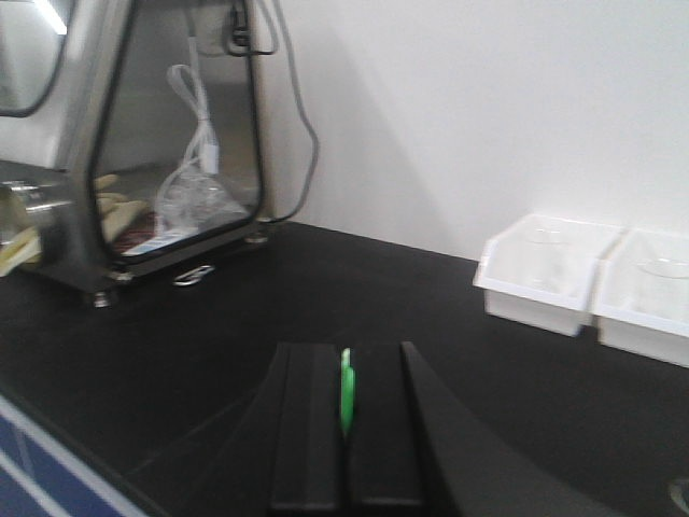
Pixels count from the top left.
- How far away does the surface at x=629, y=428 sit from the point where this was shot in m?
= 0.575
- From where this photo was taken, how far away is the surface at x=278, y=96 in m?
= 1.253
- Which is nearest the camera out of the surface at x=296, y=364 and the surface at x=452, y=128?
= surface at x=296, y=364
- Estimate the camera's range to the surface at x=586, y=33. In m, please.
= 0.837
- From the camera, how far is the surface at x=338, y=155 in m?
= 1.195
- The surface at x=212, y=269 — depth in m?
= 1.031
